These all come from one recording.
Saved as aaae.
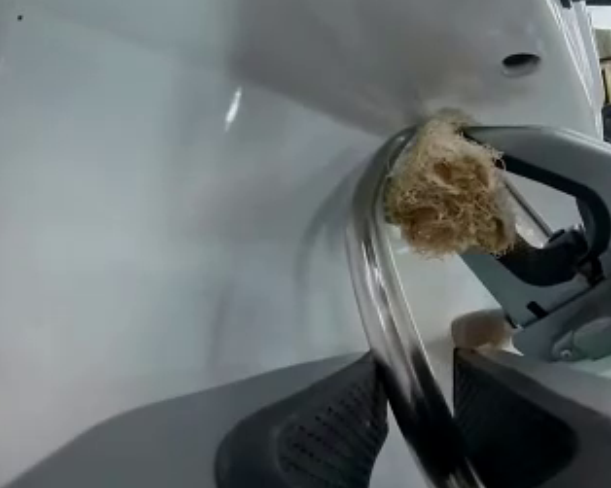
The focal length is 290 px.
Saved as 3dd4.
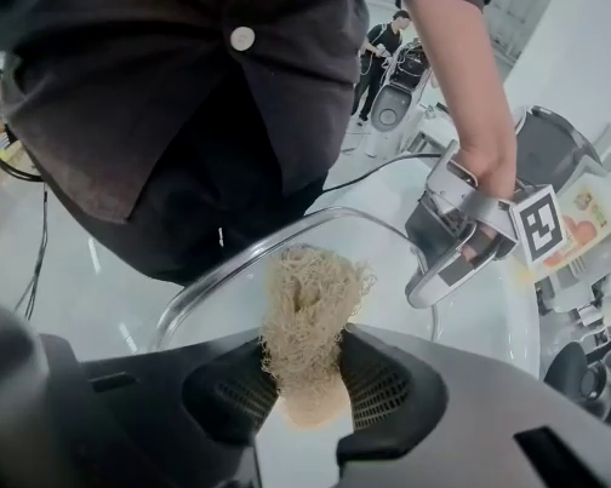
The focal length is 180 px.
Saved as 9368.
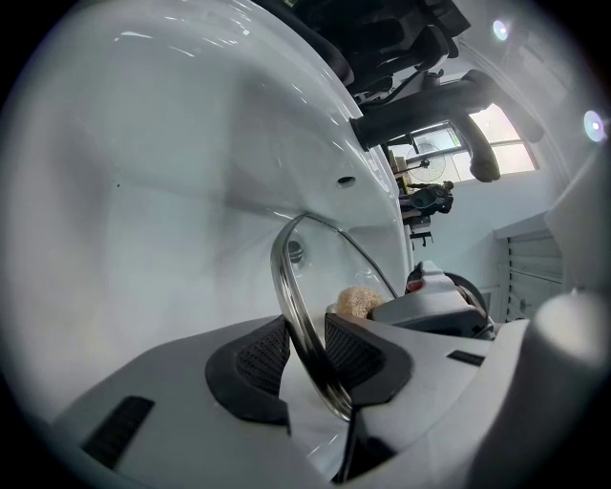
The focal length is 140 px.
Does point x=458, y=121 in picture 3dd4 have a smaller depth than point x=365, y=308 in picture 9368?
No
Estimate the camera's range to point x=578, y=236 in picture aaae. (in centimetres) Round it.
11 cm
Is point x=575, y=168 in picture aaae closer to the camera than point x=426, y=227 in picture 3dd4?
Yes
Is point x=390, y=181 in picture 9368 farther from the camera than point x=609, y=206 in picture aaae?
Yes
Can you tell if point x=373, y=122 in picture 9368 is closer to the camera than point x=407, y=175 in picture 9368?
Yes
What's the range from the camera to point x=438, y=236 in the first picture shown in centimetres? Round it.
12 cm
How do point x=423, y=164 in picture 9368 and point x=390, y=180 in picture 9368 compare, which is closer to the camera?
Point x=390, y=180 in picture 9368
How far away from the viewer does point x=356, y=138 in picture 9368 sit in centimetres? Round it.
14 cm
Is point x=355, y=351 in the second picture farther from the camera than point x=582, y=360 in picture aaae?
No
